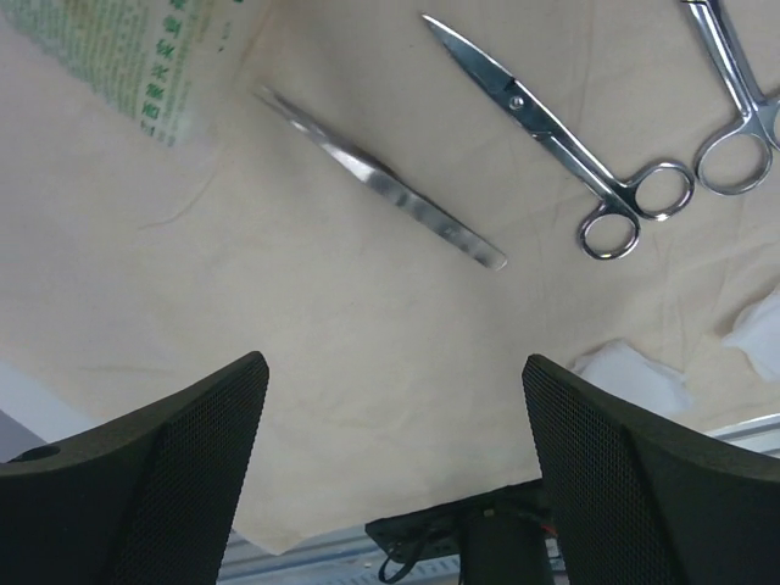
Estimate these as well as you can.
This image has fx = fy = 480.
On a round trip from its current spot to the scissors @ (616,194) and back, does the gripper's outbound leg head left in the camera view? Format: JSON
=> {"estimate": "no"}
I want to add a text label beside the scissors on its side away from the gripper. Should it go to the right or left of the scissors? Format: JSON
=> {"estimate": "right"}
